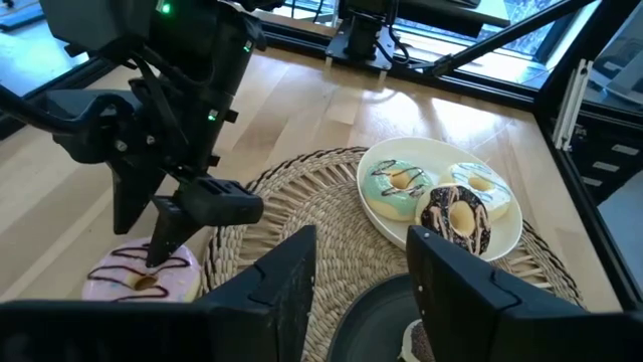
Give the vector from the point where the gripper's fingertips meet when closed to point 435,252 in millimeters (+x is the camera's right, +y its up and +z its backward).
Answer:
(18, 2, 28)

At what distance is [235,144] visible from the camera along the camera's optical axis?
1.399 feet

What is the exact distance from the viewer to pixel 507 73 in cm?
65.2

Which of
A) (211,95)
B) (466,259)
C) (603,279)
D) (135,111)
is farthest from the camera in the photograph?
(603,279)

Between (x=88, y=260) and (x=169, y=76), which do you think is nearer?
(x=169, y=76)

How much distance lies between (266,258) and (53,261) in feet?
1.005

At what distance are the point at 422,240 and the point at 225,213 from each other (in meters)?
0.154

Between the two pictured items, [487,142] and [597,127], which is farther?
[597,127]

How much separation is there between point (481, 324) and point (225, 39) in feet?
0.752

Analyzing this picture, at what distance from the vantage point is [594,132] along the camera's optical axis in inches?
24.13

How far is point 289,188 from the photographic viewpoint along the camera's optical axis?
1.251 ft

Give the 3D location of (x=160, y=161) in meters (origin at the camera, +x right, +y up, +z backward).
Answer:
(-0.121, 0.017, -0.239)

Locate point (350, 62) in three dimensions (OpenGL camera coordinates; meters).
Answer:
(0.048, 0.226, -0.606)

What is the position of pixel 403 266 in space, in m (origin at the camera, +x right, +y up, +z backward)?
(0.080, -0.084, -0.331)

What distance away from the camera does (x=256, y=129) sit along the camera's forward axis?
45.6 cm

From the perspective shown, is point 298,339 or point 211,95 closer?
point 298,339

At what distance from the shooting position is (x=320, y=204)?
1.215 feet

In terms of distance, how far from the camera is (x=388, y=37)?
2.227 feet

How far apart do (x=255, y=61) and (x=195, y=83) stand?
15.84 inches

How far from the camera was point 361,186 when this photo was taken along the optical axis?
14.48 inches

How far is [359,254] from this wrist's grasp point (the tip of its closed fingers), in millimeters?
230

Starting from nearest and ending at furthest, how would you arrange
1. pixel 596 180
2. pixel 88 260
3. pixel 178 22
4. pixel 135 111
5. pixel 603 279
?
1. pixel 178 22
2. pixel 135 111
3. pixel 88 260
4. pixel 603 279
5. pixel 596 180

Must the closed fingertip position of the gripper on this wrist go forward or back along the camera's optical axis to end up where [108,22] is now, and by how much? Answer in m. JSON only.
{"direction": "forward", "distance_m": 0.053}

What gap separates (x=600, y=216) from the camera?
17.09 inches

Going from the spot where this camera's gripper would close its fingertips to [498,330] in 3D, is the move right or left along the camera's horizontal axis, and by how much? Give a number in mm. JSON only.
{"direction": "right", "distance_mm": 21}

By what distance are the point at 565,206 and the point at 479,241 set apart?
21.3cm

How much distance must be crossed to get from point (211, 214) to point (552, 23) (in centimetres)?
63.0
